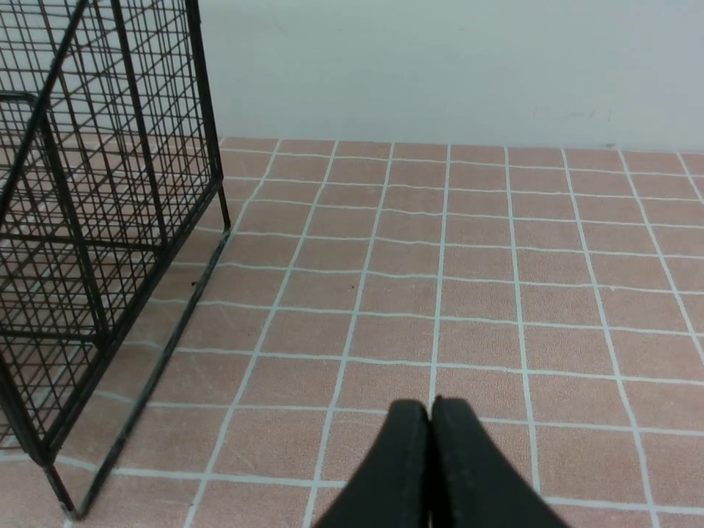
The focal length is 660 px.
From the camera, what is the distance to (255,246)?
46.6cm

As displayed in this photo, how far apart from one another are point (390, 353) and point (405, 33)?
0.981 feet

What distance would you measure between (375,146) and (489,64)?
0.121 metres

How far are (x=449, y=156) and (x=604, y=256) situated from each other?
181 millimetres

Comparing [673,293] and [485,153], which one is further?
[485,153]

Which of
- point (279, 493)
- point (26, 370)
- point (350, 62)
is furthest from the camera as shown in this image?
point (350, 62)

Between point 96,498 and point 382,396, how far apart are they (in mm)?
140

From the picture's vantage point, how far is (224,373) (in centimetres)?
36.4

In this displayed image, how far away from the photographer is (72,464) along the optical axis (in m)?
0.314

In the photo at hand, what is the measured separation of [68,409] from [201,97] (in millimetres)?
220

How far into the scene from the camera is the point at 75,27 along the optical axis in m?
0.272

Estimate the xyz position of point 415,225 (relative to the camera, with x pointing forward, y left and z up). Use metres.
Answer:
(0.486, -0.047, 0.028)

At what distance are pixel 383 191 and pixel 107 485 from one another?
0.303 metres

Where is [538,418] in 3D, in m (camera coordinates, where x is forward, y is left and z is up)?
(0.330, -0.094, -0.078)

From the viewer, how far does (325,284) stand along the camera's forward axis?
0.429 m

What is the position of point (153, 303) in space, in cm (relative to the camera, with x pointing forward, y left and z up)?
(41.4, 12.0, -2.4)

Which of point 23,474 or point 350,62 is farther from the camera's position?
point 350,62

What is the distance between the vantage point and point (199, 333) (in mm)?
392

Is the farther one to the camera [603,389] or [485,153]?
[485,153]

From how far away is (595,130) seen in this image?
58.0 cm

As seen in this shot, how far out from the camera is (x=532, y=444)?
0.317 metres

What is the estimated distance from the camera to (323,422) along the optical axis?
1.093 feet

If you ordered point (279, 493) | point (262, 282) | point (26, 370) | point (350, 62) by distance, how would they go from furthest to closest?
point (350, 62), point (262, 282), point (26, 370), point (279, 493)
